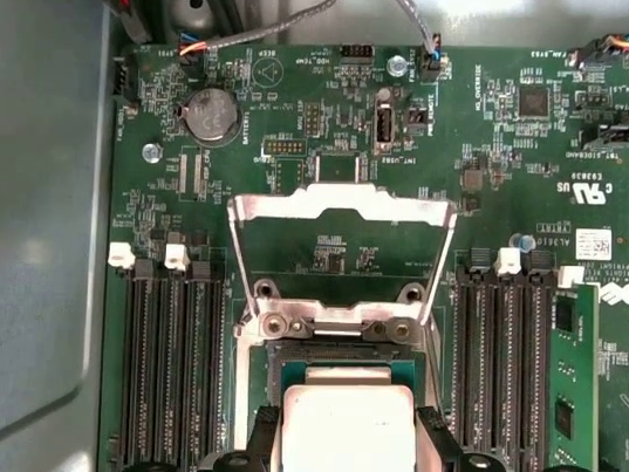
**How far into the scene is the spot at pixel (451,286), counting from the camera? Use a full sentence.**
The distance between the lens and the spot at pixel (451,286) is 0.174 metres.

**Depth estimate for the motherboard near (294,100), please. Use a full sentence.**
The motherboard near (294,100) lies at roughly 0.181 metres from the camera.

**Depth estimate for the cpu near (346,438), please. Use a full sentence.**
In camera coordinates, the cpu near (346,438) has a depth of 0.151 metres.

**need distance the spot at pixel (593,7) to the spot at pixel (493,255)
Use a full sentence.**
The Euclidean distance from the spot at pixel (593,7) to the spot at pixel (493,255) measures 0.116 metres.

